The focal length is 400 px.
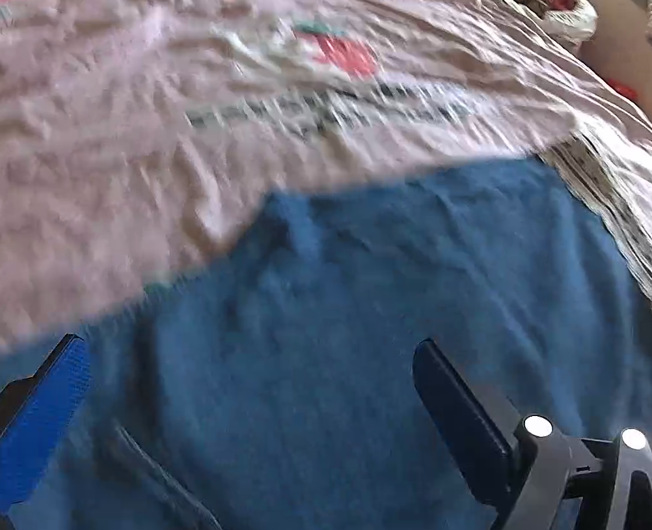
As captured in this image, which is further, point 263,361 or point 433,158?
point 433,158

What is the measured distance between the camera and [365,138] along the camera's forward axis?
25.7 cm

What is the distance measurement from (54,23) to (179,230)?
1.139ft

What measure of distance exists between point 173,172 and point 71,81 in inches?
5.63

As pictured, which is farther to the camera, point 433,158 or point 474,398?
point 433,158

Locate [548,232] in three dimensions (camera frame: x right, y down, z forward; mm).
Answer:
(143, -17, 227)

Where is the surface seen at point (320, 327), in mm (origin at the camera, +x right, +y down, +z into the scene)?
(-2, 27, 172)

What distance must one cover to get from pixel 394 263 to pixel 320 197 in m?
0.052

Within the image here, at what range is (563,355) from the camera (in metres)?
0.183

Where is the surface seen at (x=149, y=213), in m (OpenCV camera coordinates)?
(-0.094, -0.027, 0.198)

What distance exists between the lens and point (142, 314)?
15.8cm

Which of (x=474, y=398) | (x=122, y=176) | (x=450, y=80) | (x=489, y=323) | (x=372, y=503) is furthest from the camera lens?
(x=450, y=80)

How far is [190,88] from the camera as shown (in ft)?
0.862

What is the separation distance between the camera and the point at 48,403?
0.247 feet

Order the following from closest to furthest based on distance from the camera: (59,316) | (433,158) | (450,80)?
(59,316)
(433,158)
(450,80)

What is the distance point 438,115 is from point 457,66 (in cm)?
11.8

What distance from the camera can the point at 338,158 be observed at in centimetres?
24.2

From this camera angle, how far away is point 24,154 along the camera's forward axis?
0.654ft

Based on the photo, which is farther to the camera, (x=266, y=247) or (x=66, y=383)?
(x=266, y=247)

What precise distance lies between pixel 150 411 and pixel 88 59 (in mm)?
292

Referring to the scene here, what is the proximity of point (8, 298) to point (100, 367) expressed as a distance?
0.071m

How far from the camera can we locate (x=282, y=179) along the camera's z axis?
0.227 meters

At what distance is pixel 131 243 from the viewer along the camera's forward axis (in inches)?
7.32
